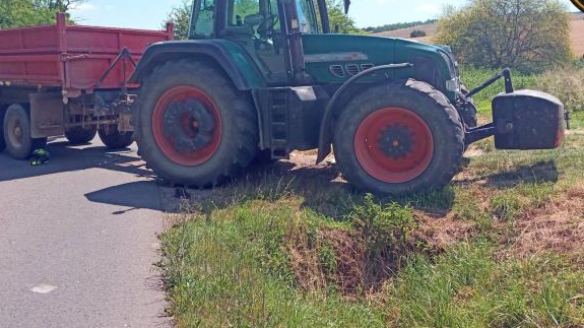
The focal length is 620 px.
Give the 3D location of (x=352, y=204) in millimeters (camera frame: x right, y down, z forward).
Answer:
(626, 418, 6456)

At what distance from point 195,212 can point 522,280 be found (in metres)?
3.44

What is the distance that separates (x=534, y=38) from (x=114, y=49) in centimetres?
2624

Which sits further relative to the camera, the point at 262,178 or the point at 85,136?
the point at 85,136

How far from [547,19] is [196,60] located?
27.8 m

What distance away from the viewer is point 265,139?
7.58 m

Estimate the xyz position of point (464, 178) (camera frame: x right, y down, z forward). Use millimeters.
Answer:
(2051, 168, 7511)

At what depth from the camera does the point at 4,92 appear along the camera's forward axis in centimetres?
1167

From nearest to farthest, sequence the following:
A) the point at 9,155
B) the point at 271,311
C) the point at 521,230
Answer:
the point at 271,311
the point at 521,230
the point at 9,155

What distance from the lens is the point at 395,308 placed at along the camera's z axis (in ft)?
17.3

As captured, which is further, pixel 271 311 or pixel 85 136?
pixel 85 136

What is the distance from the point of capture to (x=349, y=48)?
24.7 ft

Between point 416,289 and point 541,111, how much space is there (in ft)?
9.21

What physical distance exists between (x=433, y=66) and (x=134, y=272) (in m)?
4.14

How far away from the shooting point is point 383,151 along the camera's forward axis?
22.8ft

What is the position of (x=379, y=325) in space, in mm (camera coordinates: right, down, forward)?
(696, 1291, 5032)

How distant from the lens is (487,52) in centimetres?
3257

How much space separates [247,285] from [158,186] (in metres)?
4.16

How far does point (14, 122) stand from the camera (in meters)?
11.2

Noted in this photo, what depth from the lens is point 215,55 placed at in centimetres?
758

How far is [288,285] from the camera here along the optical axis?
5446 millimetres

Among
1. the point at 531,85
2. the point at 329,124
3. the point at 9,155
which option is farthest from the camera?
the point at 531,85
